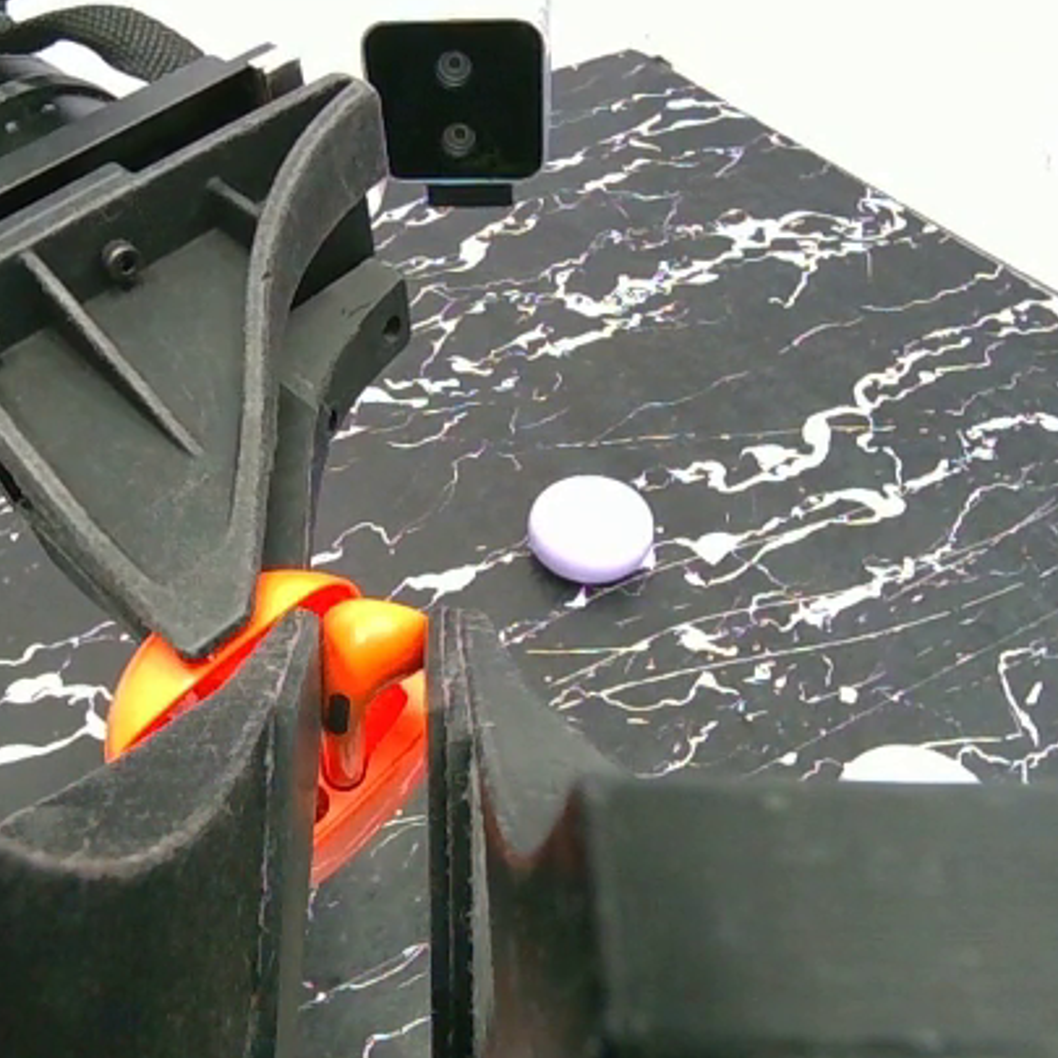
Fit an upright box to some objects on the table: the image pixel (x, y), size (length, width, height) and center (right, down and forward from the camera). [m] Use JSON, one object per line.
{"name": "white round object", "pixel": [583, 529], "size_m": [0.047, 0.044, 0.022], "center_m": [0.024, 0.004, 0.413]}

